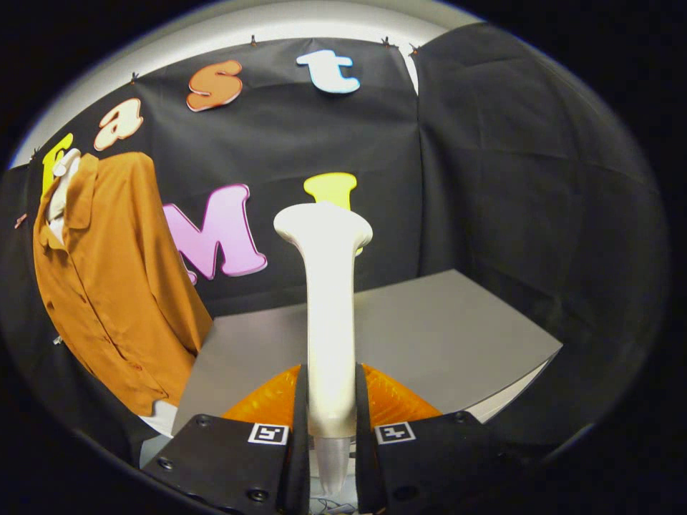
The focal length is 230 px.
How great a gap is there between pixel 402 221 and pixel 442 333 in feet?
1.95

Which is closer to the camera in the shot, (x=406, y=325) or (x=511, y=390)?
(x=511, y=390)

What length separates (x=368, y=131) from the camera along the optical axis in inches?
26.18

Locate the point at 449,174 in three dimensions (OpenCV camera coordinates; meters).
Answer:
(0.347, -0.316, 0.669)

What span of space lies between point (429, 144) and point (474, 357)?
0.77 meters

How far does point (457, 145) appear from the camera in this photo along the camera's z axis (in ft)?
1.92

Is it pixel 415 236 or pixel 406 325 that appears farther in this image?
pixel 415 236

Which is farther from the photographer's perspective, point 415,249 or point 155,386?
point 415,249

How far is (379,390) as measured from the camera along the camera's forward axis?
0.10 metres

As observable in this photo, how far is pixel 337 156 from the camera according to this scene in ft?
2.20

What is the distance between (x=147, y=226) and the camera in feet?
0.78

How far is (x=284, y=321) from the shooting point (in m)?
0.38

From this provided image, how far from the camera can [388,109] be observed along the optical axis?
0.65 m

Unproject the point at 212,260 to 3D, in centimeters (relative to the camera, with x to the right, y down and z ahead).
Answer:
(-41.8, 0.5, 67.0)

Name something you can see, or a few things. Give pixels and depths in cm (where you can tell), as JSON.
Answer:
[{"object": "orange-brown shirt", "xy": [114, 278]}, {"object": "white garment steamer", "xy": [328, 315], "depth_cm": 13.9}, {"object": "grey table", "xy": [444, 335], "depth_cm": 29.8}]

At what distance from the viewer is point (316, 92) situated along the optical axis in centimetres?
56.4

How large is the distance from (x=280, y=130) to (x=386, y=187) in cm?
40.7

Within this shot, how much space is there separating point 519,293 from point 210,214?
917 mm
